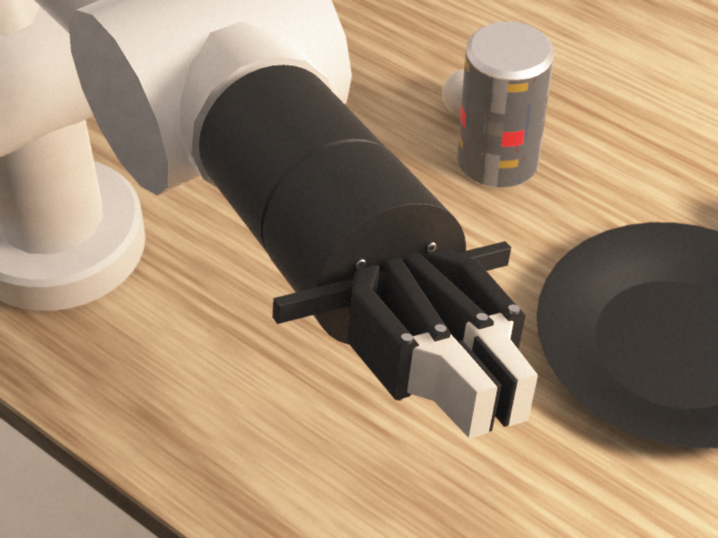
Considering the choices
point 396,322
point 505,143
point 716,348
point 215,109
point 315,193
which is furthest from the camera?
point 505,143

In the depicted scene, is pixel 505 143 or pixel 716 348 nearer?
pixel 716 348

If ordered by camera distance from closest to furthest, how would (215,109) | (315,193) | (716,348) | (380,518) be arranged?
(315,193) → (215,109) → (380,518) → (716,348)

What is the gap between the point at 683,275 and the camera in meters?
1.028

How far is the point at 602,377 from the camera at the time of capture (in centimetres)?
96.3

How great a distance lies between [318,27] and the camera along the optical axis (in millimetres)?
692

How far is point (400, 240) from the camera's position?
1.876ft

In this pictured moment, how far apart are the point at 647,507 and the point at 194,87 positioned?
0.440m

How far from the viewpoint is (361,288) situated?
55.1 cm

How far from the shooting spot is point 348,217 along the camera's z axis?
1.839 ft

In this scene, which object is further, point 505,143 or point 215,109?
point 505,143

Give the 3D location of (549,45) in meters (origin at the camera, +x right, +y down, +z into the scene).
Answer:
(0.142, -0.167, 1.024)

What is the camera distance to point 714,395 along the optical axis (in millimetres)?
958

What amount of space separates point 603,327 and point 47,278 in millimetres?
404

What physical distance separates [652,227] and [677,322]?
81 millimetres

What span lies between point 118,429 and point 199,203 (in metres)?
0.220

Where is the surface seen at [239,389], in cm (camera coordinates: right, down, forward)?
(-8.4, 8.5, 96.5)

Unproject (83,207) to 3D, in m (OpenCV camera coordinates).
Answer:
(-0.198, -0.044, 0.989)

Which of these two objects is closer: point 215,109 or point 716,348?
point 215,109

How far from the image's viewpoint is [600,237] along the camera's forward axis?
103.2 cm

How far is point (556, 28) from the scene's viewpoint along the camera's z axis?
122.7cm

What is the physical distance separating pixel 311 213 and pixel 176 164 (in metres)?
0.130

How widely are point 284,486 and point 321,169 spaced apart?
1.246ft
